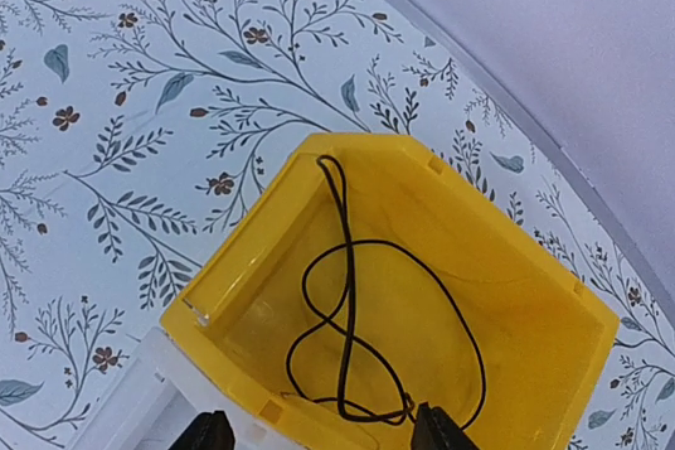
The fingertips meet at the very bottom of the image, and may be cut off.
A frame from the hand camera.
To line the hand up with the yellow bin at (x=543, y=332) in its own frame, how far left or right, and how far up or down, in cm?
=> Right by 11.5 cm and down by 4.9 cm
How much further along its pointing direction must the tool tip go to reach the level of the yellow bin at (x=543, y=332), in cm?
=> 8.3 cm
